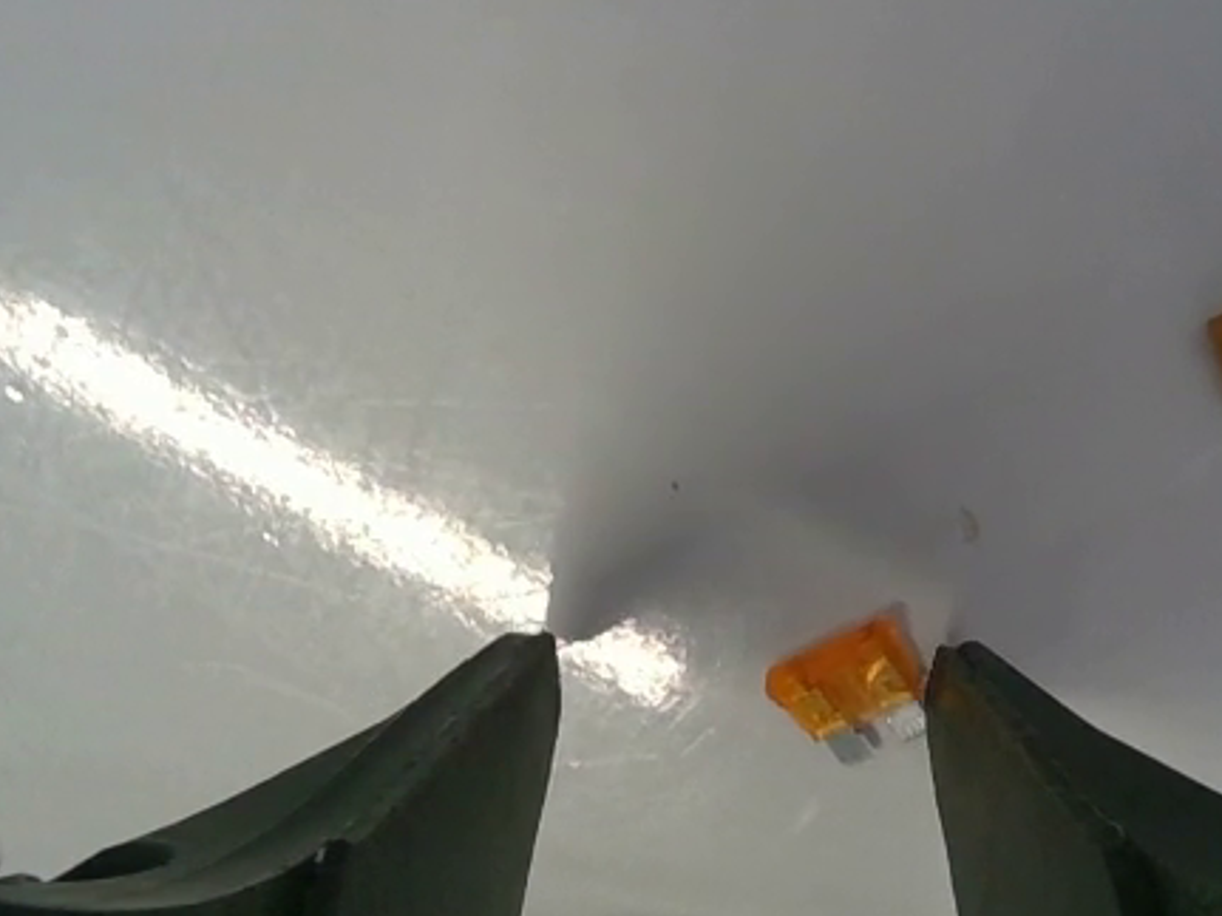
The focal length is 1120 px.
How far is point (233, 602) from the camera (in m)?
0.161
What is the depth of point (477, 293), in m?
0.136
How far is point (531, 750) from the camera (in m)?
0.136
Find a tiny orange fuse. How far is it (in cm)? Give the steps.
Pixel: (851, 687)
Edge pixels: (798, 722), (920, 661)
Apparent span = sqrt((920 - 798)^2 + (722 - 661)^2) = 136 px
True span: about 1.9 cm
Depth = focal length * true span / apparent span = 1120 * 1.9 / 136 = 15.6 cm
